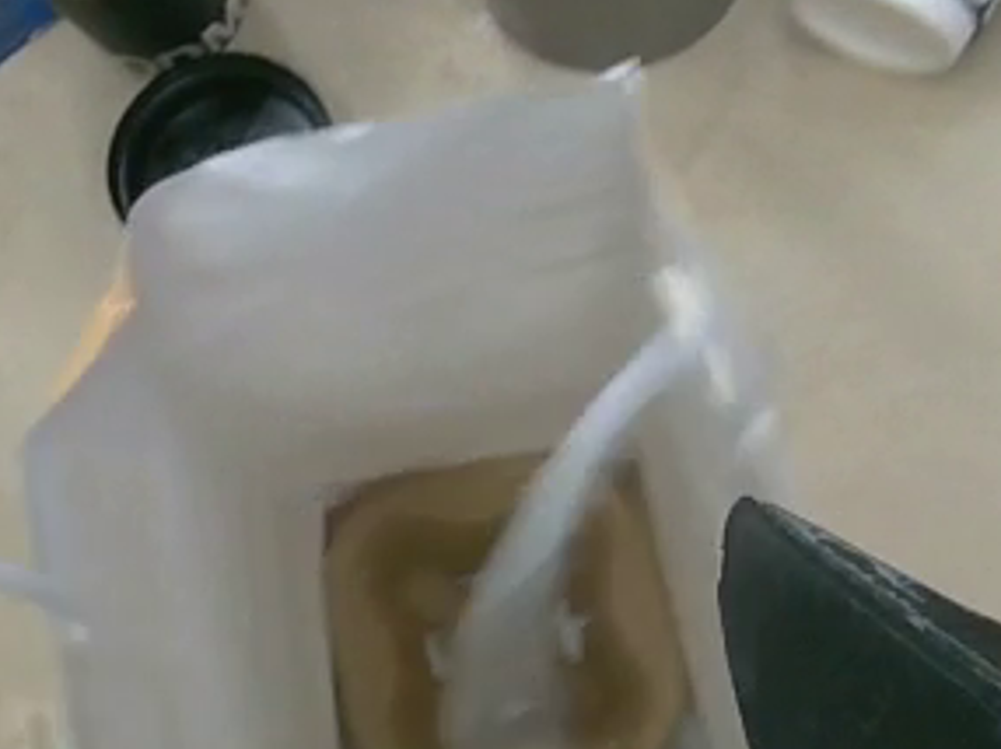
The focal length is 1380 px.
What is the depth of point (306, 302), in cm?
27.3
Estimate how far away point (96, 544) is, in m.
0.271
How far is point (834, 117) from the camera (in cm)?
50.3
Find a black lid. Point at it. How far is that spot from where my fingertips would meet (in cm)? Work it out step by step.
Where the fingertips would meet: pixel (319, 534), depth ≈ 14.9 cm
Black lid: pixel (215, 103), depth ≈ 56.5 cm
Ahead = object depth − fingertip depth = 56.5 − 14.9 = 41.6 cm
Right of the fingertips ≈ -4.6 cm
Down from the fingertips ≈ -12.6 cm
Straight-line distance = √(ahead² + right² + down²) = √(41.6² + (-4.6)² + (-12.6)²) = 43.7 cm
